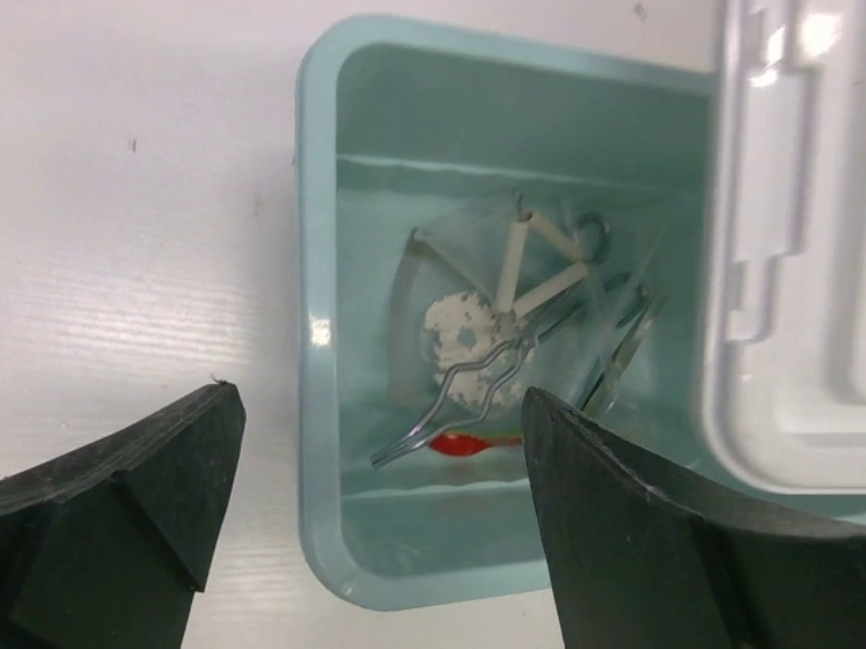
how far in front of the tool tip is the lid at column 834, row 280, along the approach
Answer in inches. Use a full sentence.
Ignoring sideways offset, the lid at column 834, row 280 is ahead of the fingertips along the tool axis by 1.7 in.
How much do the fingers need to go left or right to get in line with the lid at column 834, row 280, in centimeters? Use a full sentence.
To be in line with the lid at column 834, row 280, the fingertips should slide 13.7 cm to the right.
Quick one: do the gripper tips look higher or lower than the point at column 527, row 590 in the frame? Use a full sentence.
The gripper tips are higher in the frame.
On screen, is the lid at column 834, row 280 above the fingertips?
Yes.
